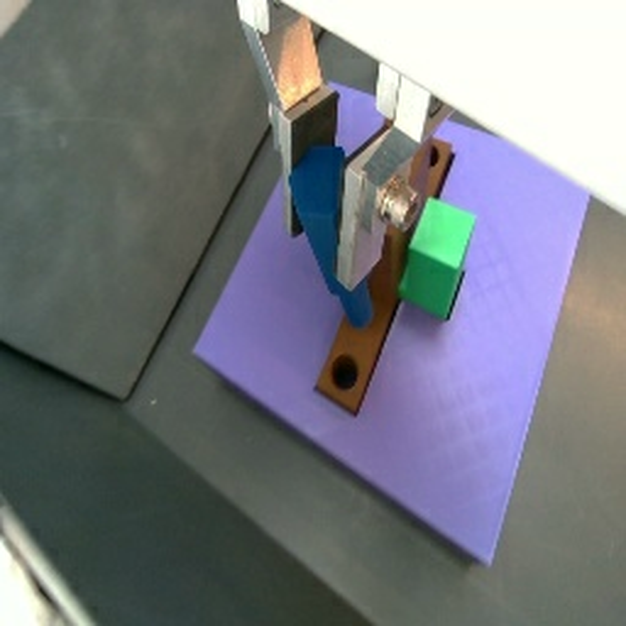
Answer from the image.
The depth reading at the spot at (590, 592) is 247 millimetres.
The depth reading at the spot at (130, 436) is 320 millimetres.
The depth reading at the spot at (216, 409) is 341 millimetres.
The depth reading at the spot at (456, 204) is 296 millimetres.
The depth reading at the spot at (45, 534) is 189 millimetres.
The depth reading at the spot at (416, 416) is 252 millimetres.
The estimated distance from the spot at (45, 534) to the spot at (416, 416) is 215 millimetres.
